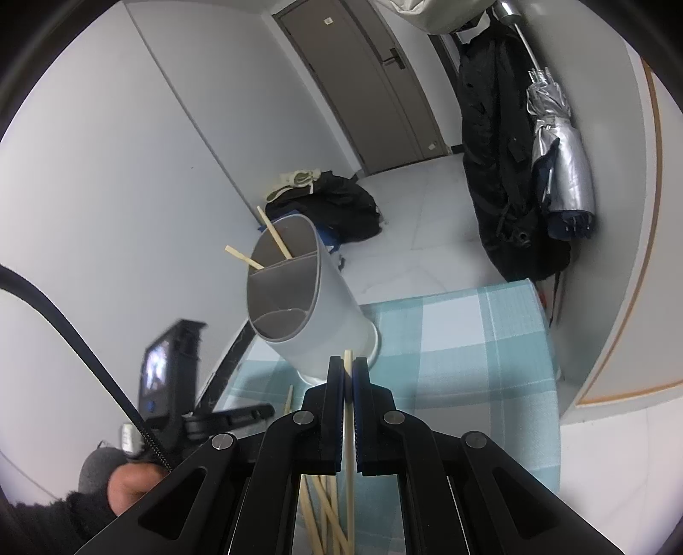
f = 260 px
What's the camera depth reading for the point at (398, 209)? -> 1.57 meters
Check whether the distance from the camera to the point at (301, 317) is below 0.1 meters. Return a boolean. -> false
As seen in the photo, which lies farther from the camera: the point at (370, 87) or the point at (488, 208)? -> the point at (370, 87)
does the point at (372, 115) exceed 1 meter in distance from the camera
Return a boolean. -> true
